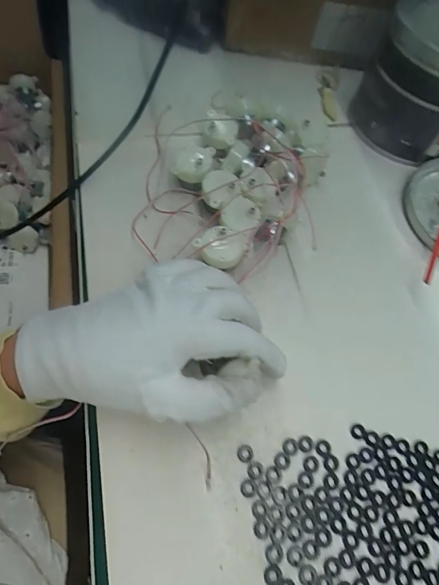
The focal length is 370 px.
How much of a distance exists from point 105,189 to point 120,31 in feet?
0.787

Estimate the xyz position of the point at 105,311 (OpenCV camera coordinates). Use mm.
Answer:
(-71, 12, 235)

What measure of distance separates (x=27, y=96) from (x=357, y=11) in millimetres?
413

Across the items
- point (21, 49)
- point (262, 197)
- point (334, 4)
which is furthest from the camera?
point (21, 49)

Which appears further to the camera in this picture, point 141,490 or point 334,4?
point 334,4

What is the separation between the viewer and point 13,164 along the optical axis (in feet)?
1.550

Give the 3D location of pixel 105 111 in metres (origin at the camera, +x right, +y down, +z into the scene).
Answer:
(-0.201, -0.319, 0.660)

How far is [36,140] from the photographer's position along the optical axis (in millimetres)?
499

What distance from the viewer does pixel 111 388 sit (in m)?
0.208

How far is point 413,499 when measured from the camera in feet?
0.788

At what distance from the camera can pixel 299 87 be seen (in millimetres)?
412

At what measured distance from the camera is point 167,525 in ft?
0.716

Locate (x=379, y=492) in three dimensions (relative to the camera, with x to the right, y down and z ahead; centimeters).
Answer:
(10.3, 12.8, 24.0)

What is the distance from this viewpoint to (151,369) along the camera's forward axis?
207 millimetres

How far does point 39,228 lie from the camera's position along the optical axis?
0.456 metres

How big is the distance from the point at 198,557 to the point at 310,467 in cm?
8.6

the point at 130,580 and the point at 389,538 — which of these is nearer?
the point at 130,580

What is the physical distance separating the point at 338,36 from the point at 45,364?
46.6 centimetres

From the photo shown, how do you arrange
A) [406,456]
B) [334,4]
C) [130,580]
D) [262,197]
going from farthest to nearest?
[334,4] > [262,197] > [406,456] > [130,580]

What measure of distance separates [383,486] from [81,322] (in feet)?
0.715

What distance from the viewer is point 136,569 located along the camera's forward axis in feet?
0.688

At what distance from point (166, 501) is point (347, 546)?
0.366 ft

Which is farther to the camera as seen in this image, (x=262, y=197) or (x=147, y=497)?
(x=262, y=197)
